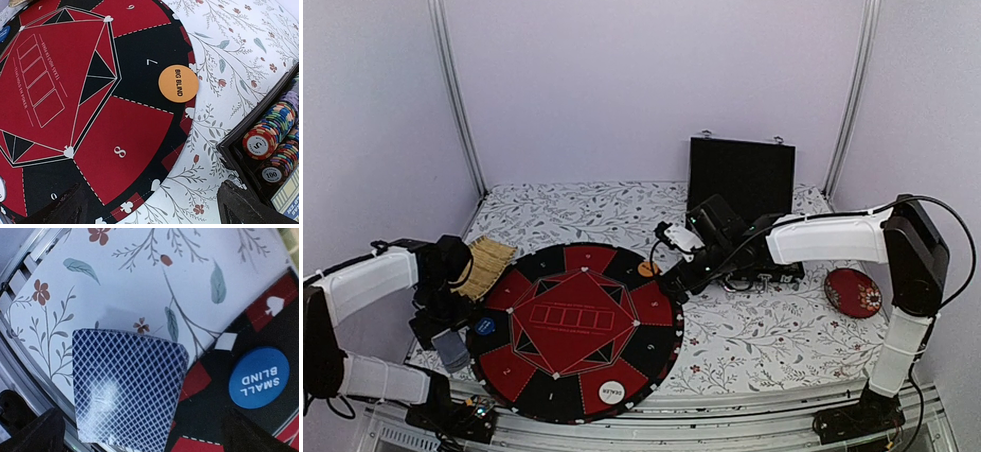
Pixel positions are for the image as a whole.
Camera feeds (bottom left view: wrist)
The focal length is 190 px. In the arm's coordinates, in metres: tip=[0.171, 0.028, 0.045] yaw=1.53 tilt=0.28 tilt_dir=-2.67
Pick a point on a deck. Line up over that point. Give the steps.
Deck: at (127, 399)
Spot straight below the gripper: (145, 408)
Gap right in the image: about -0.011 m
Gap up in the image: about 0.006 m
Image right, in the arm's axes = (cos(yaw), sin(yaw)) = (cos(1.53), sin(1.53)) = (0.041, 0.999)
Image up, in the arm's axes = (-sin(yaw), cos(yaw)) = (-0.999, 0.041)
Move = gap right * image right + gap up * image up = -0.011 * (0.041, 0.999) + 0.006 * (-0.999, 0.041) = (-0.006, -0.011) m
New position = tip + move = (0.171, 0.028) + (-0.006, -0.011) = (0.165, 0.017) m
Length of the move = sqrt((-0.006)^2 + (-0.011)^2) = 0.013 m
Lined up before moving (within 0.02 m)? 0.013 < 0.02, so yes
